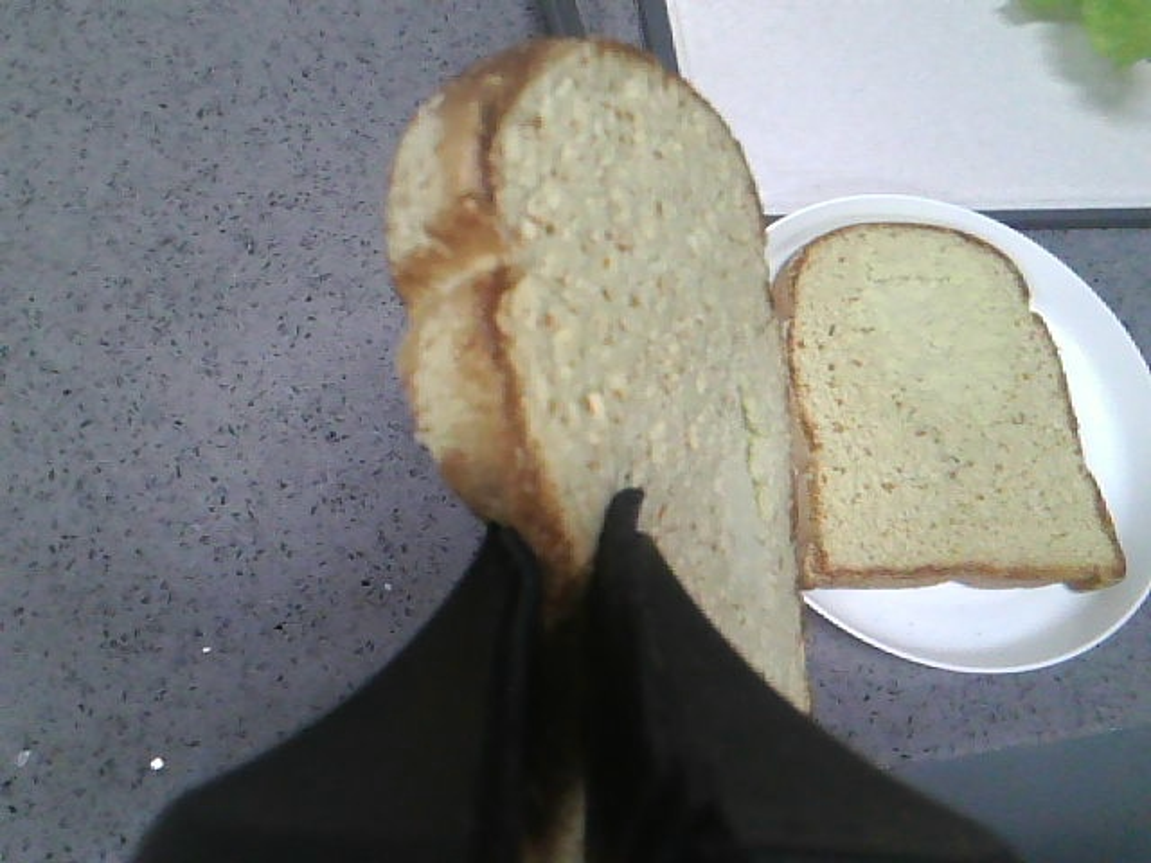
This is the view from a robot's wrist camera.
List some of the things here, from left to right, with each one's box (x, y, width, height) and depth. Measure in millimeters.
- white cutting board: [667, 0, 484, 214], 405 mm
- white plate: [768, 196, 383, 476], 301 mm

